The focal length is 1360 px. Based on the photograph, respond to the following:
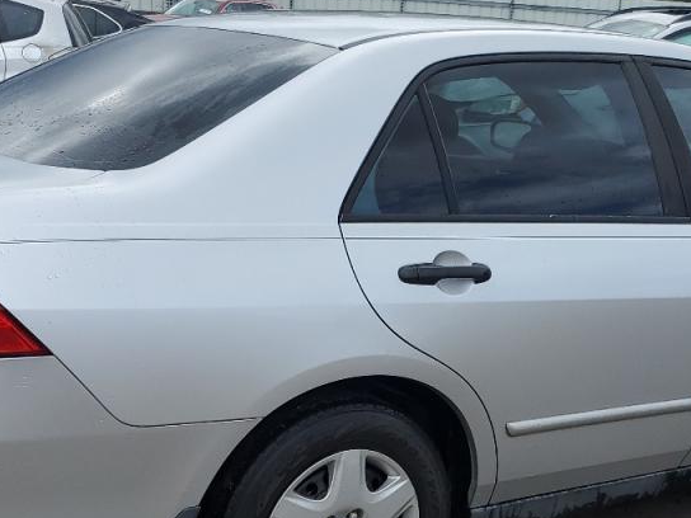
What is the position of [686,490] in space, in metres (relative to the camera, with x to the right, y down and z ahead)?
(1.23, 0.84, 4.81)

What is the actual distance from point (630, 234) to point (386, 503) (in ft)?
3.60

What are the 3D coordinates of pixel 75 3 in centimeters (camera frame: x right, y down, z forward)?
(-286, -271, 1484)

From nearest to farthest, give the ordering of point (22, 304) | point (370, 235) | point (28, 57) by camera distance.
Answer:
point (22, 304) → point (370, 235) → point (28, 57)

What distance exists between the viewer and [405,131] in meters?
3.48

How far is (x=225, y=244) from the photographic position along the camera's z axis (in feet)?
10.1

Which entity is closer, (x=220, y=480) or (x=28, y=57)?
(x=220, y=480)

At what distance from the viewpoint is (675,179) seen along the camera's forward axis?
4.01 metres

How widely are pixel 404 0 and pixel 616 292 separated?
31.7 meters

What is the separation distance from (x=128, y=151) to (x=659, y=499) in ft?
8.07

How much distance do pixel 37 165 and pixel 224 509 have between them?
3.06 feet

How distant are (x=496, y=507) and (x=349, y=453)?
65 cm

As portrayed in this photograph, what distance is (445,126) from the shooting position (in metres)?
3.57

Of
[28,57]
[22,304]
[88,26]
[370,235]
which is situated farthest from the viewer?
[88,26]

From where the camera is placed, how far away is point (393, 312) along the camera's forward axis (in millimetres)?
3257

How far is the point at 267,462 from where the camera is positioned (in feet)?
10.1

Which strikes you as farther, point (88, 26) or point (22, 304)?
point (88, 26)

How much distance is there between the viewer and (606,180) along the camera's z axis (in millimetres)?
3869

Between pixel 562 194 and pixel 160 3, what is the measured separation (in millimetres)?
34773

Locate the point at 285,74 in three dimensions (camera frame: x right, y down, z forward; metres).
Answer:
(-0.15, -0.46, 3.46)

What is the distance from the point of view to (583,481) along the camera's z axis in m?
3.85

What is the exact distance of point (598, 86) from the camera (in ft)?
13.0

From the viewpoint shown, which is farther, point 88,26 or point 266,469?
point 88,26
